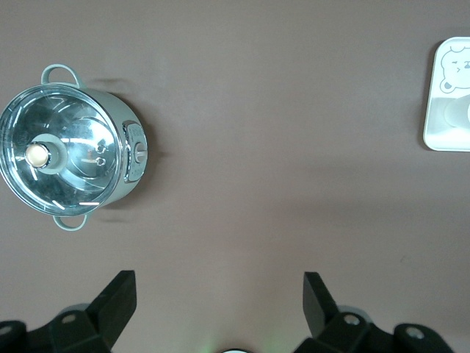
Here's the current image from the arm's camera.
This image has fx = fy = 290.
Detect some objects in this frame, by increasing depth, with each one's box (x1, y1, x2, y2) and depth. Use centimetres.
white electric cooking pot: [0, 64, 148, 231], 56.8 cm
white bear tray: [424, 38, 470, 151], 57.9 cm

